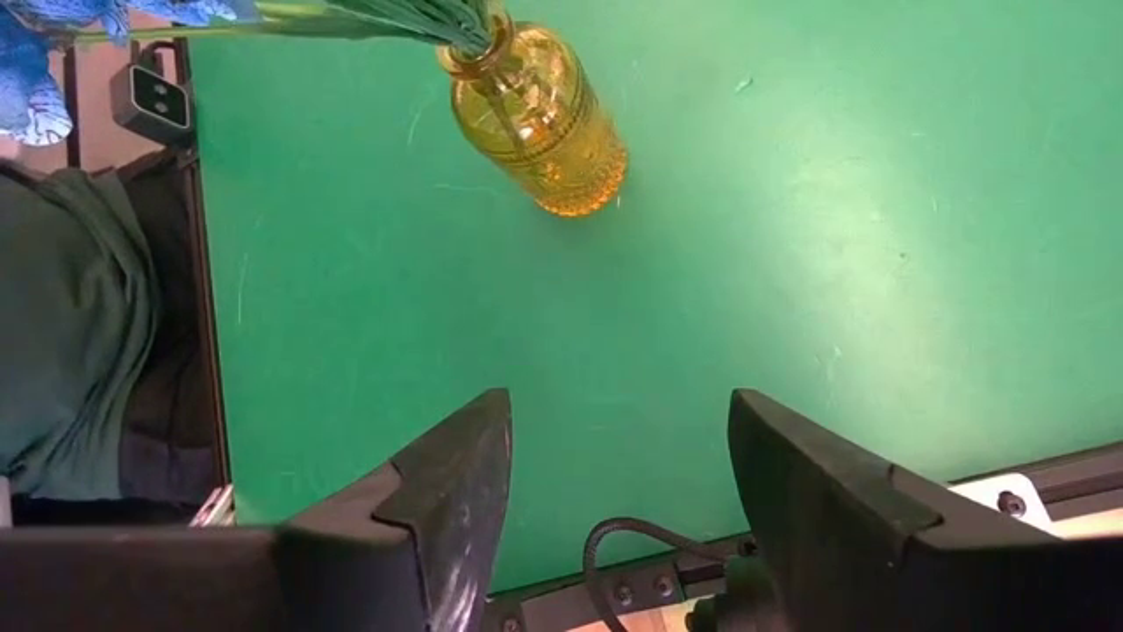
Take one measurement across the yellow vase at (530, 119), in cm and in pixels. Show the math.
True size ~ 5.5 cm
Edges: (478, 148), (590, 86)
Size in the image = sqrt((590 - 478)**2 + (148 - 86)**2) = 128 px
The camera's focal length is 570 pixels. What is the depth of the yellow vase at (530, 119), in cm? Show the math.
Depth = focal length * true size / size in the image = 570 * 5.5 / 128 = 24.5 cm
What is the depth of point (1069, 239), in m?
0.258
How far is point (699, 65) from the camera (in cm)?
34.8
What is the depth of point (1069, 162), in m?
0.264
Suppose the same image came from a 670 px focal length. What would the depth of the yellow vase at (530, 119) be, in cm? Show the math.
Depth = focal length * true size / size in the image = 670 * 5.5 / 128 = 28.8 cm
